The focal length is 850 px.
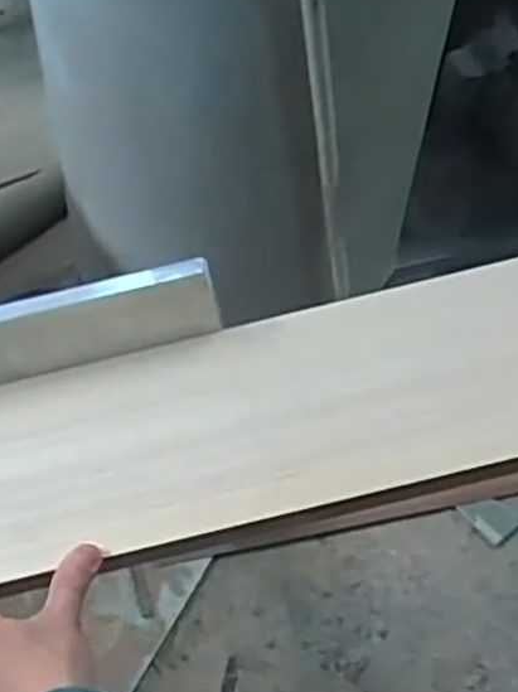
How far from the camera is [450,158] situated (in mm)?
1501

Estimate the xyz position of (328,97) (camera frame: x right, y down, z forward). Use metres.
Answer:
(0.084, -0.302, 1.051)

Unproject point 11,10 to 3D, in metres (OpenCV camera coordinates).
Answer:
(-0.709, -0.961, 2.469)

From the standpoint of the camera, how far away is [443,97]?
1.447 meters

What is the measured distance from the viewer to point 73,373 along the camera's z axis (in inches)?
25.12

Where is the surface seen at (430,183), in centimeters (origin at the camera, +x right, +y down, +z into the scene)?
(31.2, -29.5, 156.7)

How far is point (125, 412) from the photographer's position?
2.028 feet

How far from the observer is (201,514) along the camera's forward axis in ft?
1.840

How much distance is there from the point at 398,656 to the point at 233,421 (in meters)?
0.842

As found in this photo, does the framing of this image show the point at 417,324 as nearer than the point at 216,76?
Yes

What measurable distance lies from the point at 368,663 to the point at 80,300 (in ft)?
3.001

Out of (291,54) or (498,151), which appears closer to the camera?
(291,54)

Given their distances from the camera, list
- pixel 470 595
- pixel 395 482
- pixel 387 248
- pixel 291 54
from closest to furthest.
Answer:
pixel 395 482, pixel 291 54, pixel 470 595, pixel 387 248

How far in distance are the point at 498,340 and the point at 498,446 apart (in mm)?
86

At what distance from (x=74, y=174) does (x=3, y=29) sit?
1545 millimetres

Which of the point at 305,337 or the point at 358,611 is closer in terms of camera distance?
the point at 305,337

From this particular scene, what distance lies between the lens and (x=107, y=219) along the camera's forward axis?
1.270 m

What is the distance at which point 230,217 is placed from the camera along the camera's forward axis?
123.9 centimetres

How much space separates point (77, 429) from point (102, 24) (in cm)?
60.5

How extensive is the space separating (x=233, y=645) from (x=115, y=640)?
0.617ft

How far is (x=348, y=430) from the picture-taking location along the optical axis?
0.587m

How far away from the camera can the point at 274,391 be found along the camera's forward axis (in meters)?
0.617

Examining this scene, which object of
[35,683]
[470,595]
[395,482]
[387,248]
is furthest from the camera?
[387,248]
